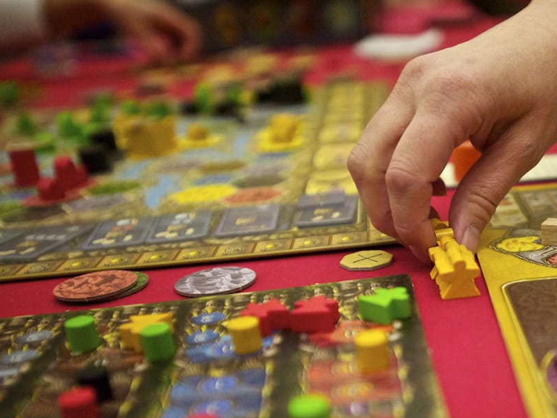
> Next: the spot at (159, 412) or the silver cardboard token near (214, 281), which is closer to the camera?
spot at (159, 412)
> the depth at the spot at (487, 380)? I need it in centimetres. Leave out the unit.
34.3
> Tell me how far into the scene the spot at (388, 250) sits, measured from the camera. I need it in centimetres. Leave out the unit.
43.7
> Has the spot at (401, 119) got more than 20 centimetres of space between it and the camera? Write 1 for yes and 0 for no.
1
